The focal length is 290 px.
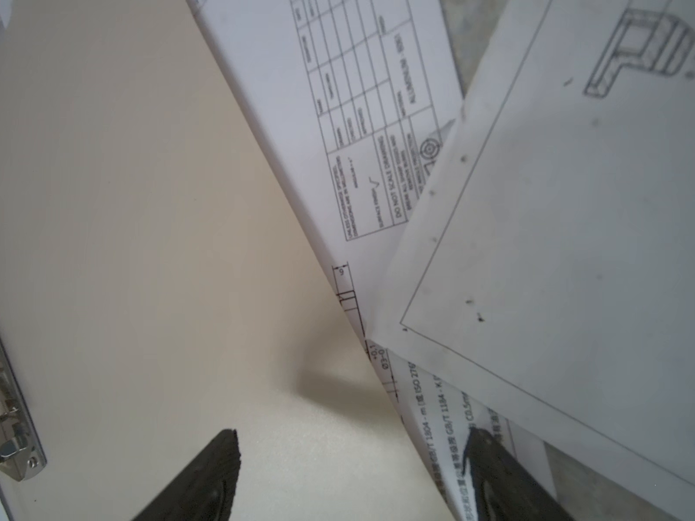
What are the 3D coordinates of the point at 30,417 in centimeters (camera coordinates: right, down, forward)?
(-19.7, 9.1, 17.9)

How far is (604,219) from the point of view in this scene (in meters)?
0.085

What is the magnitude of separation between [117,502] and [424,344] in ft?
0.615

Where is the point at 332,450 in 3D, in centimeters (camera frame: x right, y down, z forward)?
(-0.6, 7.2, 11.3)

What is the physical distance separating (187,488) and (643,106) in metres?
0.150

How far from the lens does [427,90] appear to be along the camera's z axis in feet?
0.334

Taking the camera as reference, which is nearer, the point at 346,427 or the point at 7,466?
the point at 346,427

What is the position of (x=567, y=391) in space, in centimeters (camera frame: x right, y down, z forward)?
(6.8, 3.8, 8.8)

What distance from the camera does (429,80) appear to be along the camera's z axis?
10.1 centimetres

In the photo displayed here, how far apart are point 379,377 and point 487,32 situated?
11.4 cm

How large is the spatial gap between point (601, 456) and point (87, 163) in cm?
24.8

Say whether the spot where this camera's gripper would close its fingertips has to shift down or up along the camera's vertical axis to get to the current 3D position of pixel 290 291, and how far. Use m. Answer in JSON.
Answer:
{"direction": "up", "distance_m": 0.044}

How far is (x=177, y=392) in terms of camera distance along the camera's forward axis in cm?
13.9

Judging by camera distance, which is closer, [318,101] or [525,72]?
[525,72]

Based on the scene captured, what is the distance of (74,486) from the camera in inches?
6.51

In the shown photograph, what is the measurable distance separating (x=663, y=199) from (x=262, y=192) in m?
0.130

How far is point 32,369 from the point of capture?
0.177m

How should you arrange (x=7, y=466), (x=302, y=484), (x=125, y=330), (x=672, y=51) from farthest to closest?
1. (x=7, y=466)
2. (x=125, y=330)
3. (x=302, y=484)
4. (x=672, y=51)

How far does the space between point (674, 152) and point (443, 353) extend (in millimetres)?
82

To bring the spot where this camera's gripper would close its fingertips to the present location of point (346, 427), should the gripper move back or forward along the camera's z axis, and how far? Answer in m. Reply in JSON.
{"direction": "forward", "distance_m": 0.020}

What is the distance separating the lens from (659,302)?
0.263 ft

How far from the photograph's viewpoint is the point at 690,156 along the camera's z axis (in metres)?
0.079

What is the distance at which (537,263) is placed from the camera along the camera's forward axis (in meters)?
0.090

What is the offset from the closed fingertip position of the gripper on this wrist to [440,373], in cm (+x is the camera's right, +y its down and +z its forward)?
(3.2, -1.8, 0.9)

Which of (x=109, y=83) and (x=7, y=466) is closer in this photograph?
(x=109, y=83)

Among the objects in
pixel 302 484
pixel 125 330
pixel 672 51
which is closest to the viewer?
pixel 672 51

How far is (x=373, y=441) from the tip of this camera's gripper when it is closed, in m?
0.021
